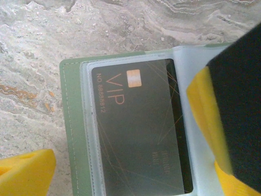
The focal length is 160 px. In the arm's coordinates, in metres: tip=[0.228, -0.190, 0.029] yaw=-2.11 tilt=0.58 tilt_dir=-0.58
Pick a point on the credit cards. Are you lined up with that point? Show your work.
Credit cards: pixel (138, 135)
Where the gripper would land: (134, 156)
Error right in the picture ~ 0.003 m
Error up in the picture ~ 0.012 m
Picture right, in the arm's axes = (cos(yaw), sin(yaw)) = (cos(-2.11), sin(-2.11)) = (-0.513, -0.858)
Picture up, in the arm's axes = (-sin(yaw), cos(yaw)) = (0.858, -0.513)
Move = error right * picture right + error up * picture up = 0.003 * (-0.513, -0.858) + 0.012 * (0.858, -0.513) = (0.009, -0.009) m
Target = tip + move = (0.228, -0.190) + (0.009, -0.009) = (0.237, -0.199) m
Distance to move = sqrt(0.009**2 + (-0.009)**2) = 0.013 m
Lined up (within 0.02 m)? 0.013 < 0.02, so yes
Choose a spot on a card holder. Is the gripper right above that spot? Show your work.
Card holder: pixel (73, 122)
Where the gripper would land: (134, 156)
Error right in the picture ~ -0.039 m
Error up in the picture ~ 0.021 m
Picture right, in the arm's axes = (cos(yaw), sin(yaw)) = (cos(-2.11), sin(-2.11)) = (-0.513, -0.858)
Picture up, in the arm's axes = (-sin(yaw), cos(yaw)) = (0.858, -0.513)
Move = error right * picture right + error up * picture up = -0.039 * (-0.513, -0.858) + 0.021 * (0.858, -0.513) = (0.038, 0.023) m
Target = tip + move = (0.228, -0.190) + (0.038, 0.023) = (0.266, -0.167) m
Distance to move = sqrt(0.038**2 + 0.023**2) = 0.044 m
Lined up (within 0.02 m)? 0.044 >= 0.02, so no
